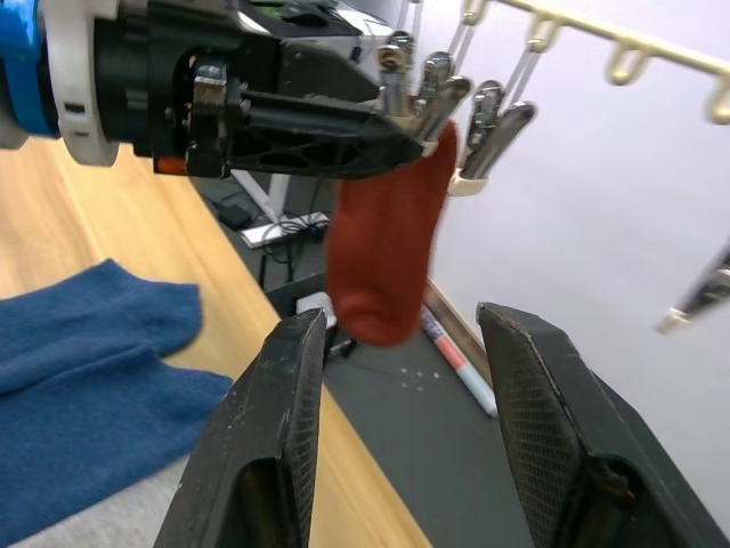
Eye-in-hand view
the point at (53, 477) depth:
23.7 centimeters
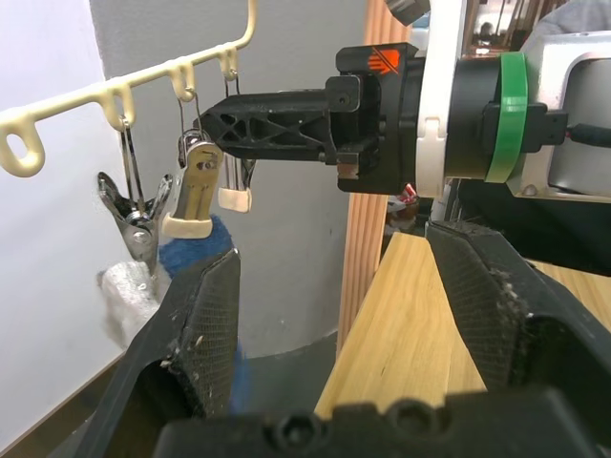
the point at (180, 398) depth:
6.6 centimeters
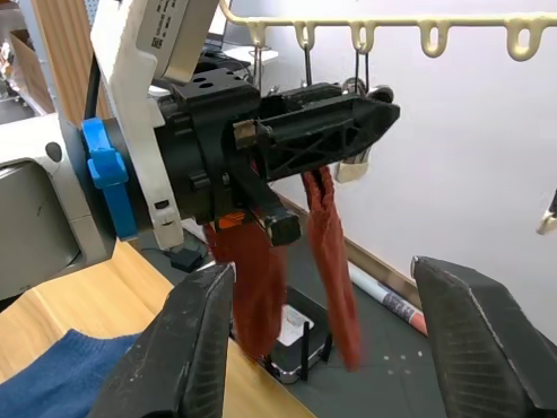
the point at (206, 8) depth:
14.4 centimeters
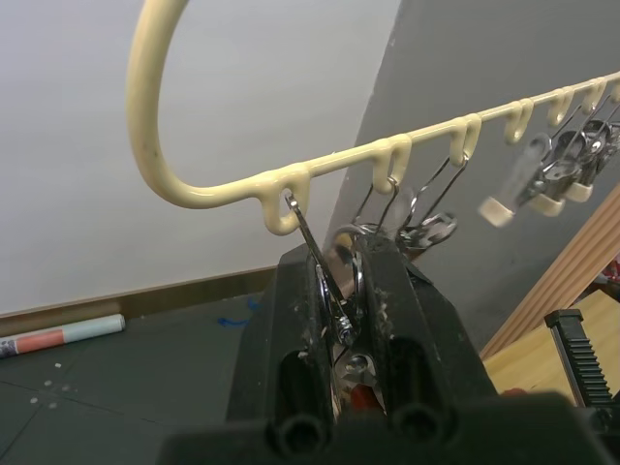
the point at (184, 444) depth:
5.2 centimeters
